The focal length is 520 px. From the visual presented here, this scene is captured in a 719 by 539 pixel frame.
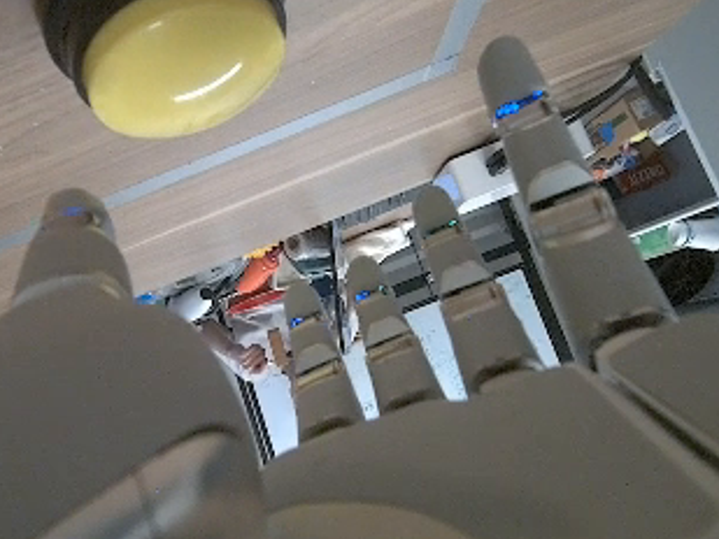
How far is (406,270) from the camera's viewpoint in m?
2.12

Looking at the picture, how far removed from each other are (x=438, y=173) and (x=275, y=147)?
28.0cm

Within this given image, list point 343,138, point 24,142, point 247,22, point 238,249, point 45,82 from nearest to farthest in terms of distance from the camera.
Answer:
point 247,22
point 45,82
point 24,142
point 343,138
point 238,249

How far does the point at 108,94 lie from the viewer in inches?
6.25

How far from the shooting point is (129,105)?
0.17 m

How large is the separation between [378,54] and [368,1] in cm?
4.9

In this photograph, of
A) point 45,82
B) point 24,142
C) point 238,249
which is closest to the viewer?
point 45,82

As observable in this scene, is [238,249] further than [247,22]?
Yes

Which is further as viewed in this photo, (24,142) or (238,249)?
(238,249)

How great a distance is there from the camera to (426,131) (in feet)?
1.43

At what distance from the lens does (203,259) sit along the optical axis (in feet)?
1.70

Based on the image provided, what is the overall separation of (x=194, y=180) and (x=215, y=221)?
0.09 m

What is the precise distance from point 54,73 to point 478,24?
0.23m

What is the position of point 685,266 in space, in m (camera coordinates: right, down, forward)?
(1.110, -0.010, 2.020)

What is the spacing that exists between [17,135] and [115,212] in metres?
0.12

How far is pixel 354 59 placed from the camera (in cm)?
27.8

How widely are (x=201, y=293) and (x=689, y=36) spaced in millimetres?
1425

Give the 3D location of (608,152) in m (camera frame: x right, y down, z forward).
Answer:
(0.682, -0.304, 1.597)

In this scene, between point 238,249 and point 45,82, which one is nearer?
point 45,82

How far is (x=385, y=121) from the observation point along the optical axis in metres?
0.38

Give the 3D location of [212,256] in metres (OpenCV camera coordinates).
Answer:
(-0.156, -0.012, 0.523)

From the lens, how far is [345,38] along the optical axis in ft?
0.84

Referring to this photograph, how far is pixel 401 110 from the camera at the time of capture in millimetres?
375
